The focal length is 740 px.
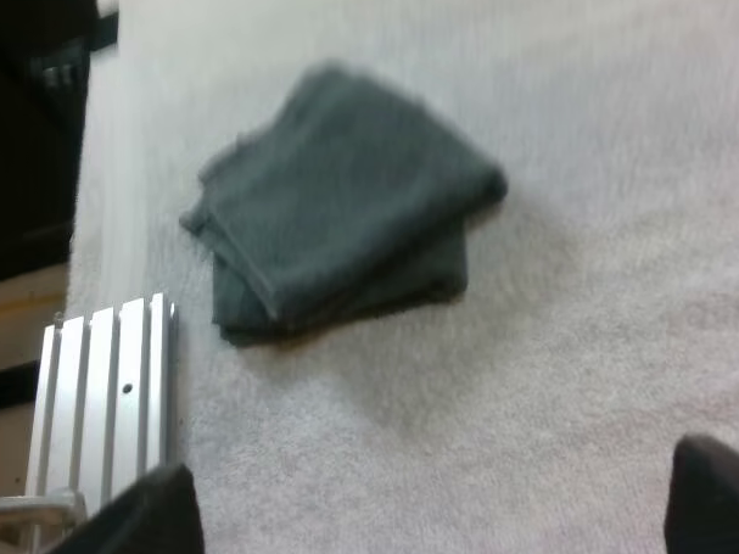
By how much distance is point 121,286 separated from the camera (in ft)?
1.490

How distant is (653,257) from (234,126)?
0.289 metres

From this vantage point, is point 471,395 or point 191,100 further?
point 191,100

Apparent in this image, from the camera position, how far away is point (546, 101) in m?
0.442

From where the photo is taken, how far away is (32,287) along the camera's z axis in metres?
1.598

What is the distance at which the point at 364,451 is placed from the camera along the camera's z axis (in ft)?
1.151

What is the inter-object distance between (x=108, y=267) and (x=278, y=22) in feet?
0.742

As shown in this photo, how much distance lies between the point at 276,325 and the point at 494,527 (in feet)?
0.502

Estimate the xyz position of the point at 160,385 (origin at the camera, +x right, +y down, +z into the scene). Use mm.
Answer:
(-111, 58, 398)

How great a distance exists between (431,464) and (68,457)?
0.191 meters

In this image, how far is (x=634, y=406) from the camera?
0.328 meters

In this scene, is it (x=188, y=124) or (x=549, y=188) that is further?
(x=188, y=124)

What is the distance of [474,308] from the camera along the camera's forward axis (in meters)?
0.378

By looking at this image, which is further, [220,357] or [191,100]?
[191,100]

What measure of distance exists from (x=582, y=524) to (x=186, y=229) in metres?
0.289

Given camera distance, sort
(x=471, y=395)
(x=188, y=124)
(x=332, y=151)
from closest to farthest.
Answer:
(x=471, y=395) → (x=332, y=151) → (x=188, y=124)

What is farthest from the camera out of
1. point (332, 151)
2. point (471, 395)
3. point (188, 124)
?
point (188, 124)

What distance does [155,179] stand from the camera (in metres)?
0.502

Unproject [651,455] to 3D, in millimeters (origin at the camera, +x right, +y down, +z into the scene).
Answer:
(120, 76, 314)

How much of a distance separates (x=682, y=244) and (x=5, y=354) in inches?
57.22

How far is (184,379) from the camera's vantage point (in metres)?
0.403

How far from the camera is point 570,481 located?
0.318m

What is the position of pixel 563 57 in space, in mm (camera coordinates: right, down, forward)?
(119, -135, 458)
